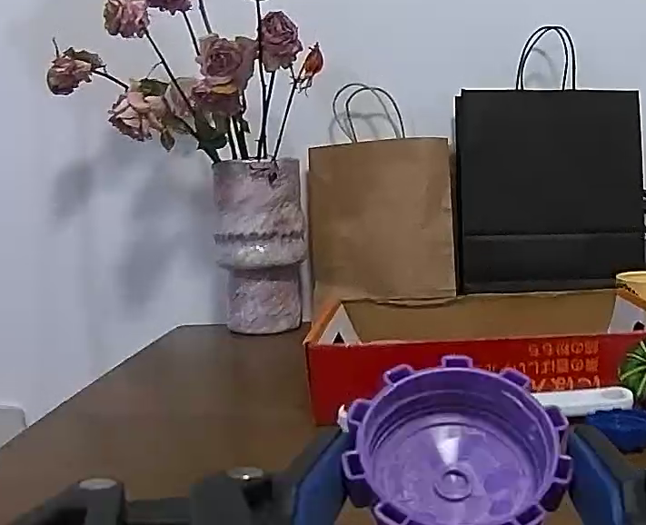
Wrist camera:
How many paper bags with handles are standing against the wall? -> There are two bags with handles.
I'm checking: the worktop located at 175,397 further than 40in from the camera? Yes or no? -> No
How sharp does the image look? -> The image is a little soft and grainy, but the main objects are easy to make out.
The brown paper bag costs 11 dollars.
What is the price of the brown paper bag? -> 11 dollars
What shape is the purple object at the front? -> Round, with notched edges
